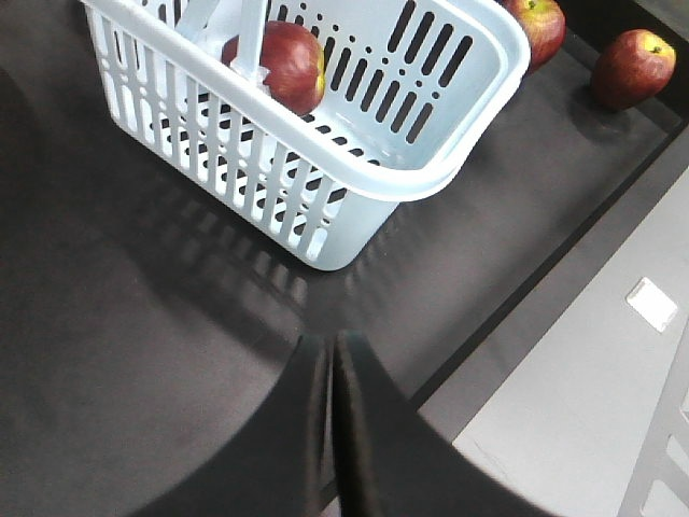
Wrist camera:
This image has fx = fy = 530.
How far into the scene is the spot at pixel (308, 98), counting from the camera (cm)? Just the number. 42.0
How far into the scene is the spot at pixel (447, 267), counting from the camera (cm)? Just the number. 42.2
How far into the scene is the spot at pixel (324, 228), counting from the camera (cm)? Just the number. 37.3
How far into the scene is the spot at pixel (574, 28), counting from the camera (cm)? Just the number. 66.9
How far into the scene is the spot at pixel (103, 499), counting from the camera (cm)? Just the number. 28.3
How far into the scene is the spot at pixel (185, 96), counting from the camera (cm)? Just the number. 33.4
